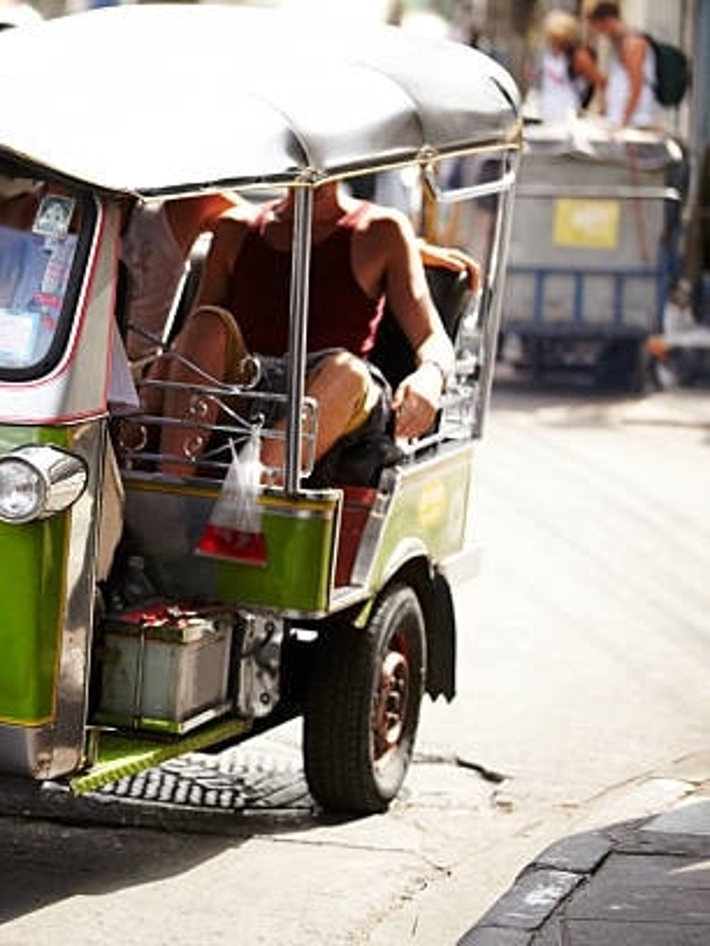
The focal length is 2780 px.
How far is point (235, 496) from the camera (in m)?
6.906
